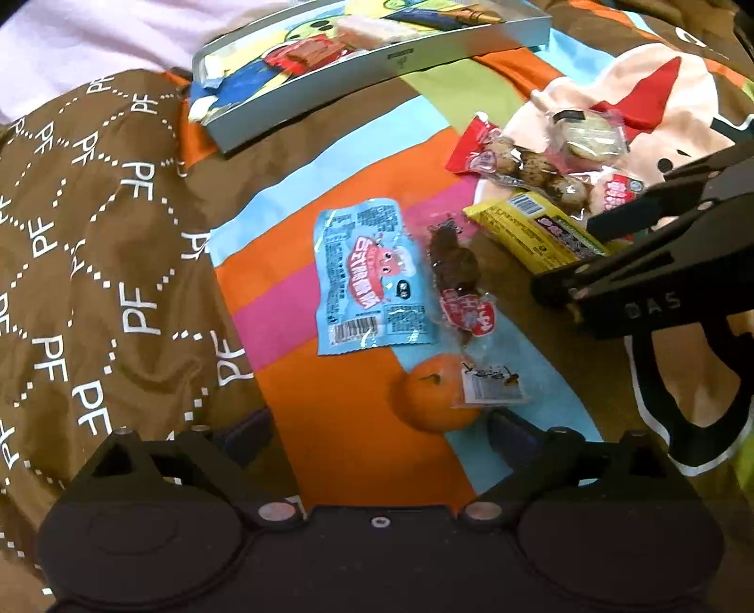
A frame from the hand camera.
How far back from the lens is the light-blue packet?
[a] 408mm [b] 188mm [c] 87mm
b
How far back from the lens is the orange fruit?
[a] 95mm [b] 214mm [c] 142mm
c
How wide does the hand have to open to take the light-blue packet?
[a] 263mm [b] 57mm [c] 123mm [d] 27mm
b
